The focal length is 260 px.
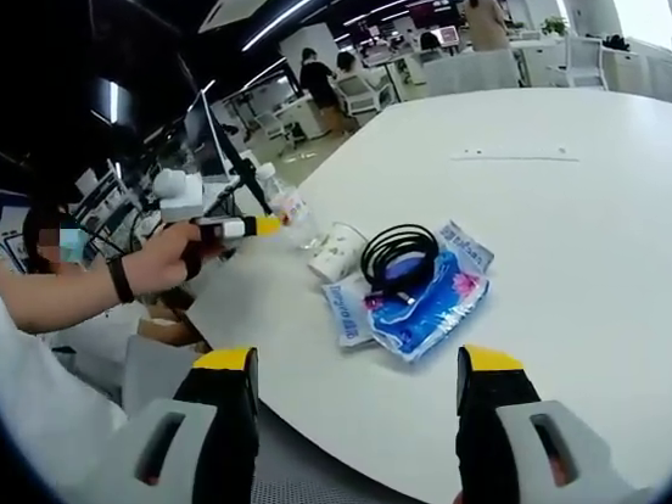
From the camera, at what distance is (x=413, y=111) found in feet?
2.88

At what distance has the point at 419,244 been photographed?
0.34 metres

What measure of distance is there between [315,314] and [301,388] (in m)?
0.11

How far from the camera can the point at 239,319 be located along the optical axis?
43.3 cm

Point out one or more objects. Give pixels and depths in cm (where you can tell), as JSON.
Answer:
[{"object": "blue packet", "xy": [436, 303], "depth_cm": 26.3}, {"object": "black coiled cable", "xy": [397, 252]}]

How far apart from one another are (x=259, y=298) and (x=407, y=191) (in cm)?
34.8

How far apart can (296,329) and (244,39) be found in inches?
212.58

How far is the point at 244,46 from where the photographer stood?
3.59m

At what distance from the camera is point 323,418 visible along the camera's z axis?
0.24 m

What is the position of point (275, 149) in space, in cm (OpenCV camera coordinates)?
(-117.6, -195.6, 457.5)

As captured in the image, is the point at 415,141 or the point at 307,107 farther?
the point at 307,107

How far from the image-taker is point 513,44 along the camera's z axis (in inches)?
64.56

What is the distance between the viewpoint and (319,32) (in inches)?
142.12

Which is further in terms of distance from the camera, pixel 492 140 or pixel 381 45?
pixel 381 45

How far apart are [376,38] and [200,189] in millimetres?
3768

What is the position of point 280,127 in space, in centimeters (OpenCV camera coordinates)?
(-107.0, -233.1, 437.3)

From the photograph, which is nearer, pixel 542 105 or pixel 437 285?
pixel 437 285

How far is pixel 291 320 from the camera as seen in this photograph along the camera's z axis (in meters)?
0.38
